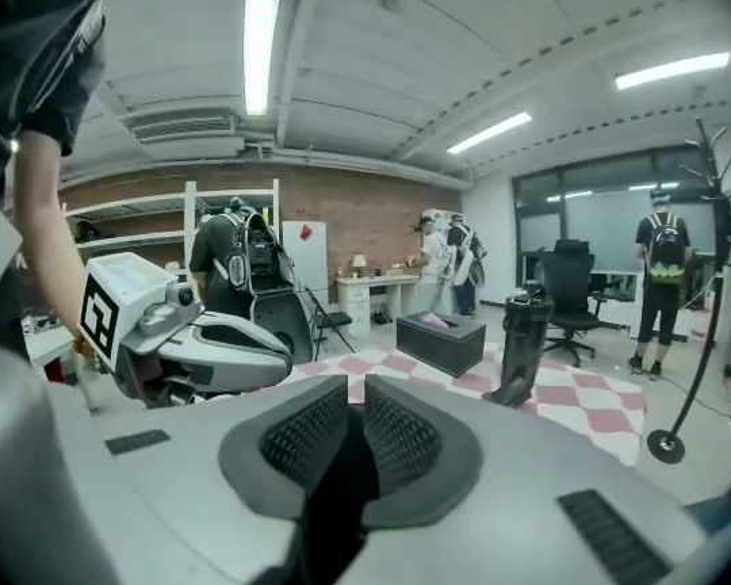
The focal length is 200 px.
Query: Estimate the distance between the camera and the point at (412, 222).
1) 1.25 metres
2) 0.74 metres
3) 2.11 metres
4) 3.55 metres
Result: 4
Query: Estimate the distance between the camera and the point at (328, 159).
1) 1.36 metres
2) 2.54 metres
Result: 2
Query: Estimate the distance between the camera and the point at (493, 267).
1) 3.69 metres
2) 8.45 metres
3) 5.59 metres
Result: 1
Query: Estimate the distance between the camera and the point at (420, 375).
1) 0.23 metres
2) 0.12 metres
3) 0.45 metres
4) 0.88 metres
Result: 3
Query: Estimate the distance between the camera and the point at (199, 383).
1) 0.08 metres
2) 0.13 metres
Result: 2
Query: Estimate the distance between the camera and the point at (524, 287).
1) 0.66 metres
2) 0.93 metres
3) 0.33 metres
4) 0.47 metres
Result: 3
